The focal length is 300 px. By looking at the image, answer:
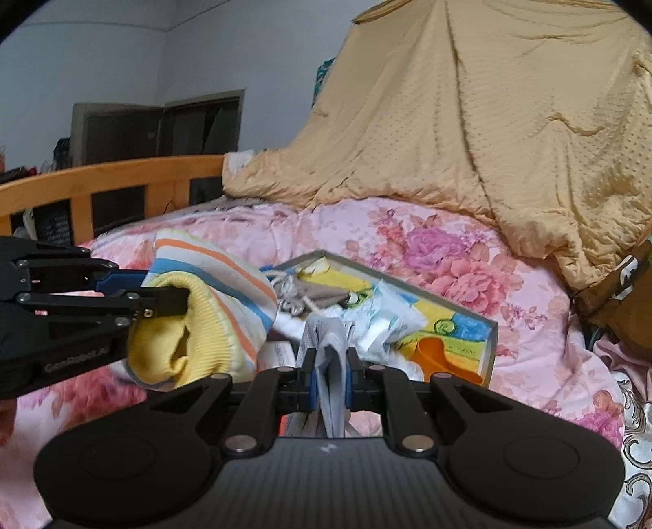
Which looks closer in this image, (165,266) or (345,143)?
(165,266)

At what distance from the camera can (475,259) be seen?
0.558m

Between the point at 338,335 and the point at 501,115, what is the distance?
0.919 m

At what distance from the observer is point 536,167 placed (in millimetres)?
638

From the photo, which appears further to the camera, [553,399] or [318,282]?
[318,282]

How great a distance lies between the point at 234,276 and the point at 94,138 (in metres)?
2.057

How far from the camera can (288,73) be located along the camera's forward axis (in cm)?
123.1

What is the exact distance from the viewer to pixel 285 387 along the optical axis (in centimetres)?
9.4

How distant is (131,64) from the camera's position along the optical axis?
152.1cm

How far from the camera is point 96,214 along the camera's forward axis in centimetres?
154.7

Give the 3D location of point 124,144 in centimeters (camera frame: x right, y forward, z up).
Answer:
(-142.8, 158.8, 96.2)

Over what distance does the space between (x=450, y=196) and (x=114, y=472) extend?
0.718 metres

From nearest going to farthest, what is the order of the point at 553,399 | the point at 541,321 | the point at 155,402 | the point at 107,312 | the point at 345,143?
the point at 155,402 → the point at 107,312 → the point at 553,399 → the point at 541,321 → the point at 345,143

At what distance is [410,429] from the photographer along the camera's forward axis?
61 mm

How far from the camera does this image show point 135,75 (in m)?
1.597

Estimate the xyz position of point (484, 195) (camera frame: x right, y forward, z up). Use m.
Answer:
(0.358, 0.615, 0.202)

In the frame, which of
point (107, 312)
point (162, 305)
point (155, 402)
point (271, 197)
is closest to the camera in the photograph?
point (155, 402)

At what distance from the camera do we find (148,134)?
5.673 feet

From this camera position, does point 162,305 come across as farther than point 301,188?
No

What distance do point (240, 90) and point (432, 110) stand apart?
1.184m

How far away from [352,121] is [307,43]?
658mm

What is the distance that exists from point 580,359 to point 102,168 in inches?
36.51

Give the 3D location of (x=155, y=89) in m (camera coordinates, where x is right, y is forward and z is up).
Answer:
(-1.451, 1.829, 1.611)
